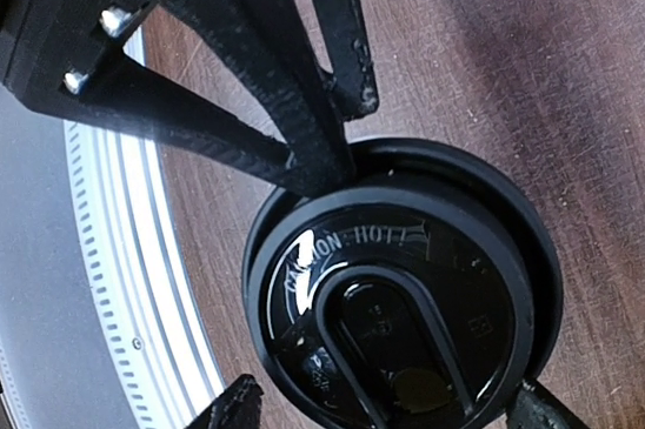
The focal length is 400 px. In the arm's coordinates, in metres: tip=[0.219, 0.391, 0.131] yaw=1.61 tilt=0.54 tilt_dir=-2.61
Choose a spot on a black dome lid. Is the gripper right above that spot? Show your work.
Black dome lid: pixel (396, 330)
Where the gripper would land: (384, 400)
Gap right in the image ~ 0.004 m
Gap up in the image ~ 0.020 m
Image right, in the arm's axes = (cos(yaw), sin(yaw)) = (cos(1.61), sin(1.61)) = (-0.039, 0.999)
Image up, in the arm's axes = (-sin(yaw), cos(yaw)) = (-0.999, -0.039)
Move = gap right * image right + gap up * image up = 0.004 * (-0.039, 0.999) + 0.020 * (-0.999, -0.039) = (-0.020, 0.003) m
Goal = tip + move = (0.219, 0.391) + (-0.020, 0.003) = (0.199, 0.394) m
Length of the move = sqrt((-0.020)**2 + 0.003**2) = 0.02022 m
Lined up (within 0.02 m)? 0.02022 >= 0.02, so no
